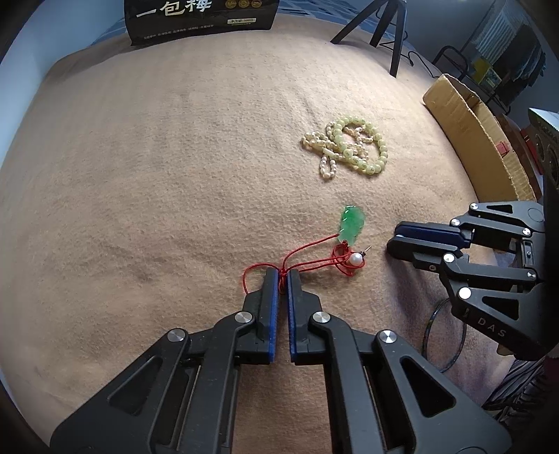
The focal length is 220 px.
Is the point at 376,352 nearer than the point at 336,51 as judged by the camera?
Yes

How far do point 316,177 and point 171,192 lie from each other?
0.101 meters

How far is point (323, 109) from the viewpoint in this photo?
182 millimetres

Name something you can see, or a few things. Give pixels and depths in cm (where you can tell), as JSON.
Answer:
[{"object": "blanket", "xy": [157, 174], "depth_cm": 13.1}, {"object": "carton", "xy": [472, 132]}, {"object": "green pendant", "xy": [352, 223], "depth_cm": 14.2}]

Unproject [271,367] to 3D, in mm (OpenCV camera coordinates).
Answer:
(-5, 85, 103)

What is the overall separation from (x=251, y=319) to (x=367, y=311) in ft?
0.278

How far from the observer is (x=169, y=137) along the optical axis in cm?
14.4

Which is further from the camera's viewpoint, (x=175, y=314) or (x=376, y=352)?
(x=175, y=314)

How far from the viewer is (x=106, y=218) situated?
0.113 metres

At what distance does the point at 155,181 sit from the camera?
129 mm

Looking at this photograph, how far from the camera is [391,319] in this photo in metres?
0.123

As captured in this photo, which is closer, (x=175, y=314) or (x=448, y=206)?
(x=175, y=314)

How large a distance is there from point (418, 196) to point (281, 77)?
18.2 centimetres

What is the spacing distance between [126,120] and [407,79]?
42.3cm

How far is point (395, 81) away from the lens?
0.829 feet

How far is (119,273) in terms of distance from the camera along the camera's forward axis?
0.342ft

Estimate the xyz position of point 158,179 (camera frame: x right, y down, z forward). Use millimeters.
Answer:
(-85, -28, 130)

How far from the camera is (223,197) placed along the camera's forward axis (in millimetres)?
134
